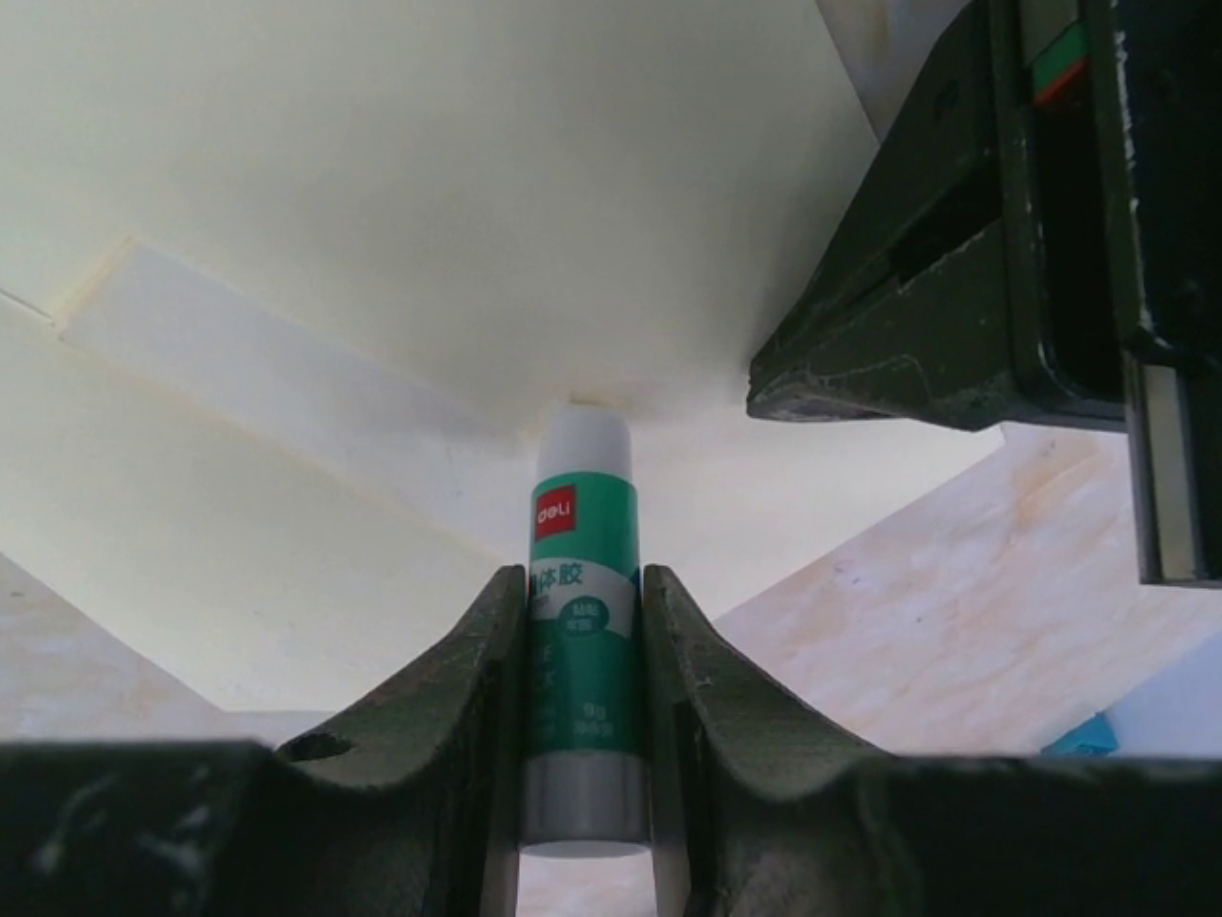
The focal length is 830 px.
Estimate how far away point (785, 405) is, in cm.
15.1
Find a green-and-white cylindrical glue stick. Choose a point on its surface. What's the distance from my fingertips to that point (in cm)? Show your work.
Where the fingertips would meet: at (589, 578), depth ~ 14.9 cm
Green-and-white cylindrical glue stick: at (585, 791), depth ~ 9.5 cm
Ahead = object depth - fingertip depth = 9.5 - 14.9 = -5.4 cm
Right of the fingertips ~ 0.1 cm
Down from the fingertips ~ 1.7 cm
Distance = sqrt(ahead**2 + right**2 + down**2) = sqrt((-5.4)**2 + 0.1**2 + 1.7**2) = 5.7 cm
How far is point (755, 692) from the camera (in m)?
0.086
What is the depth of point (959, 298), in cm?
9.4
